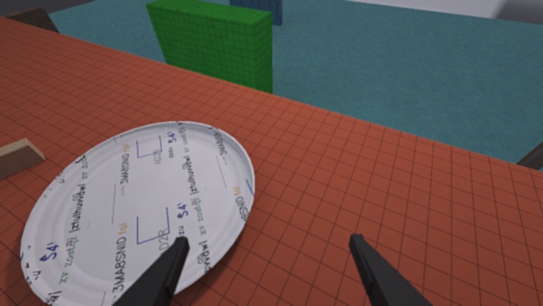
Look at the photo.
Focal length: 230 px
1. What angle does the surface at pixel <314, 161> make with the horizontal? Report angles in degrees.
0
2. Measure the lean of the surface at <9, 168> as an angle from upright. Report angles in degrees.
0
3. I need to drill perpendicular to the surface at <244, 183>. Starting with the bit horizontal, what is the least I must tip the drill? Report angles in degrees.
68
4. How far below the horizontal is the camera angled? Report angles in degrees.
47
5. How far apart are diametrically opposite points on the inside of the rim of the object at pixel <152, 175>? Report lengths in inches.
7
